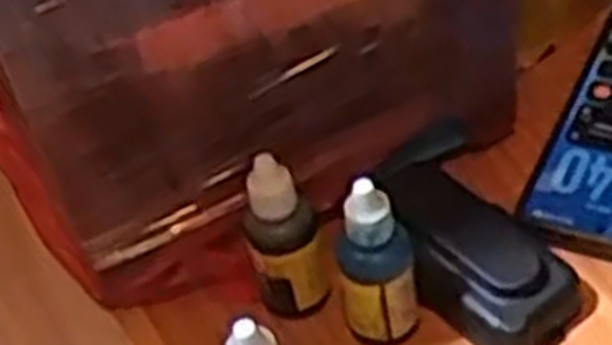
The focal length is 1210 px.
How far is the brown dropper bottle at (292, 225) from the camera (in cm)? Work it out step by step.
Edges: (265, 152), (298, 317)
Physical span ≈ 6.9 cm
Span in pixels = √((298 - 265)² + (317 - 152)²) = 168 px
Depth = focal length × physical span / span in pixels = 1210 × 6.9 / 168 = 49.7 cm
